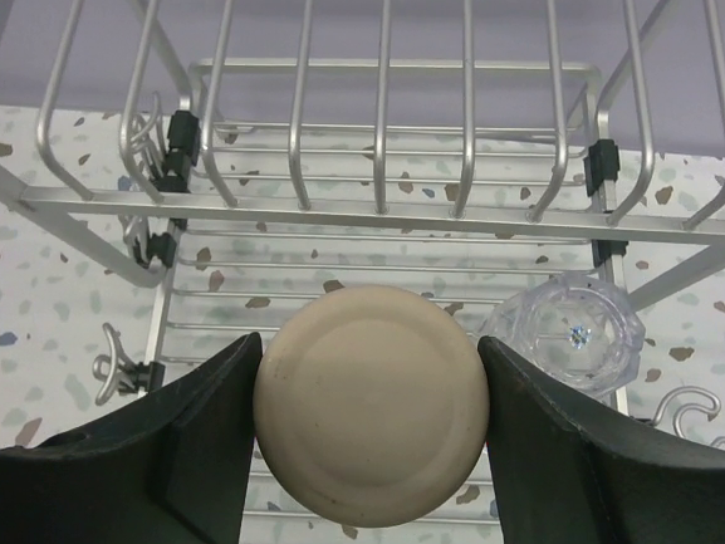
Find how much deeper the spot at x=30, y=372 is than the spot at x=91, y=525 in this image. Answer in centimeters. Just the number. 32.1
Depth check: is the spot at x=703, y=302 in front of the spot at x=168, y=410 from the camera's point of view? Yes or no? No
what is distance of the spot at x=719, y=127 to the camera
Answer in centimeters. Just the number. 38.9
